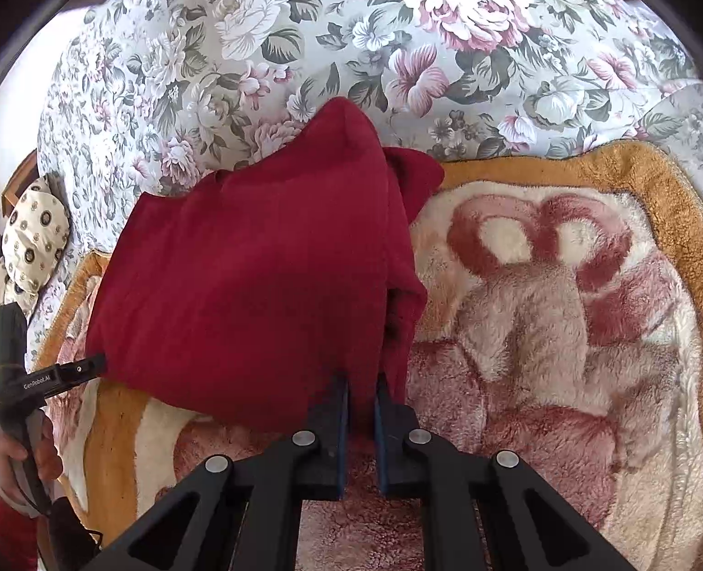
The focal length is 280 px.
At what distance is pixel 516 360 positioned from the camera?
0.361 ft

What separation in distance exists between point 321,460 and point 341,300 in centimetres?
7.6

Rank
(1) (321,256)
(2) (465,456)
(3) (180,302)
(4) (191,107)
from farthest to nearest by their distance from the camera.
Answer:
(4) (191,107), (3) (180,302), (1) (321,256), (2) (465,456)

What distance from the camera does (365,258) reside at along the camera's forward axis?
133 mm

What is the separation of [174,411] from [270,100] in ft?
0.959

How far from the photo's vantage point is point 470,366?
4.57 inches

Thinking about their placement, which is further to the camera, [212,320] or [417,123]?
[417,123]

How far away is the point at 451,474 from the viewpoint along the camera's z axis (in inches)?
2.23

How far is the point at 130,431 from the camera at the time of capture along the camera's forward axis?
0.163 m

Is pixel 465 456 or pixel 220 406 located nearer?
pixel 465 456

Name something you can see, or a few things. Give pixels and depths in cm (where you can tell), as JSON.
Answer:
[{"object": "blanket", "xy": [557, 308], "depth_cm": 11.6}, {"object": "patterned pillow", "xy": [32, 244]}]

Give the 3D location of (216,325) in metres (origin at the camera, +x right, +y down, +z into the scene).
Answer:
(-0.079, 0.022, 0.151)

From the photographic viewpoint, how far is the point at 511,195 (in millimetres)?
178

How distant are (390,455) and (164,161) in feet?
1.383

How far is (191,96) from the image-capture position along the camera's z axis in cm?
24.5

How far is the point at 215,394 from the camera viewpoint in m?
0.135

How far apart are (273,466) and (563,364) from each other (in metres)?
0.127

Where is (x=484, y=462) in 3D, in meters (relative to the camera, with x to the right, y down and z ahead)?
(0.038, 0.049, 0.062)
